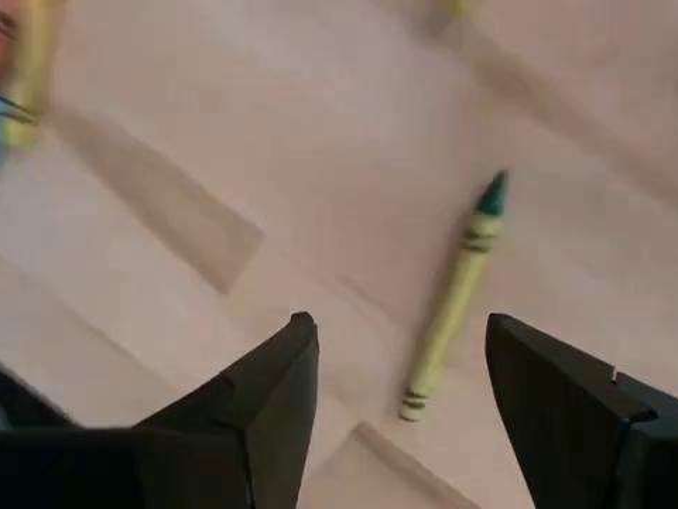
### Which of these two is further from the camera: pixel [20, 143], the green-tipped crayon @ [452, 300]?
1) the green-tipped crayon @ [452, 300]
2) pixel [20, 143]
2) pixel [20, 143]

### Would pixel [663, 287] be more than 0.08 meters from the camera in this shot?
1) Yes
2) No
1) Yes

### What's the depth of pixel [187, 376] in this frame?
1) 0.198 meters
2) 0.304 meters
1) 0.198 meters

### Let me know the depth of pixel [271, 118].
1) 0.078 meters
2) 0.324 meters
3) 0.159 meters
3) 0.159 meters

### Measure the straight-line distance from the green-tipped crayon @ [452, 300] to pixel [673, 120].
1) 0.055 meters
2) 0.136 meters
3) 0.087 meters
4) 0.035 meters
3) 0.087 meters

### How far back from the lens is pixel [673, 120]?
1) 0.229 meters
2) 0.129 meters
2) 0.129 meters

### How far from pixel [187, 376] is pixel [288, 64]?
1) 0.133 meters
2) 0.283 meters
1) 0.133 meters

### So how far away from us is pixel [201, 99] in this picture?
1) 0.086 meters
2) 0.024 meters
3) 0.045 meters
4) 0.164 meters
4) 0.164 meters

